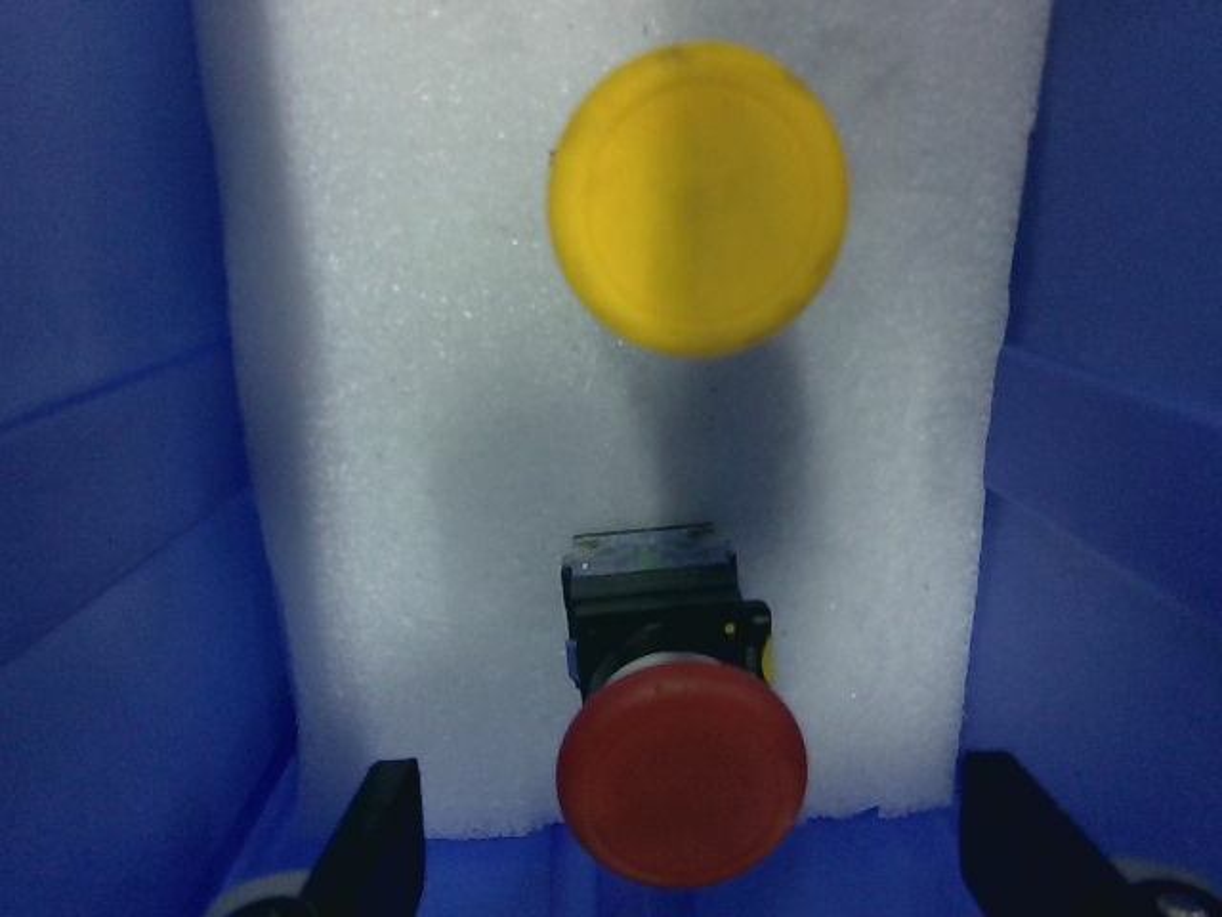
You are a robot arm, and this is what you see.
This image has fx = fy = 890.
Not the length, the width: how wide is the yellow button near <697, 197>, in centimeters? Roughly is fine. It measures about 4 centimeters.
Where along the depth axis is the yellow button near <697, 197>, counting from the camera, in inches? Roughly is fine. Somewhere near 4 inches.
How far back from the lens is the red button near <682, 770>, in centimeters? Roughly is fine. 13 centimeters from the camera.
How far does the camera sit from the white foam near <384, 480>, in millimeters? Close to 196 millimeters.
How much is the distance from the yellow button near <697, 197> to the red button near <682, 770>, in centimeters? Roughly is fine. Around 8 centimeters, point to point.
